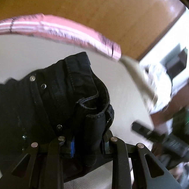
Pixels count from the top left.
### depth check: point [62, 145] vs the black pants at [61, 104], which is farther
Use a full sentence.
Measured from the camera, the farther of point [62, 145] and the black pants at [61, 104] is the black pants at [61, 104].

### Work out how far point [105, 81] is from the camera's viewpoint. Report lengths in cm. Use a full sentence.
The estimated depth of point [105, 81] from the camera is 37.2cm.

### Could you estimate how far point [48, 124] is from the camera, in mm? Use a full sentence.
The distance between the lens and point [48, 124] is 106mm.

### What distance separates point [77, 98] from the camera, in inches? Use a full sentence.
The camera is separated from point [77, 98] by 4.7in.

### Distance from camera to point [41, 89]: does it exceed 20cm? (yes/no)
no

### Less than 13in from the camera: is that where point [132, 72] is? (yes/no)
no

